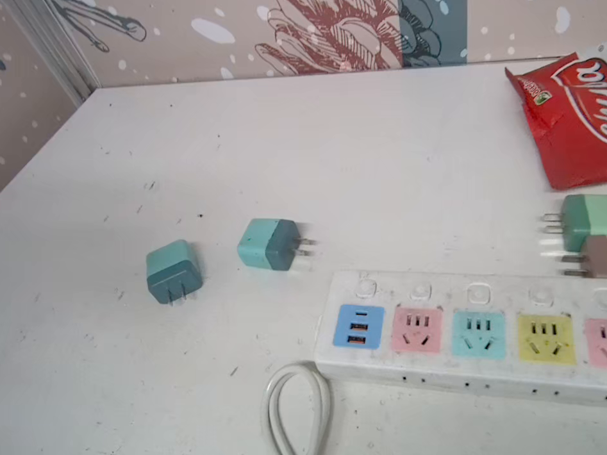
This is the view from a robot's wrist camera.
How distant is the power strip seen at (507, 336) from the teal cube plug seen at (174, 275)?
Roughly 11.1 inches

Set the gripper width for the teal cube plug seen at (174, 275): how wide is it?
Roughly 1.8 inches

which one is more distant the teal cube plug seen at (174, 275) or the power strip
The teal cube plug

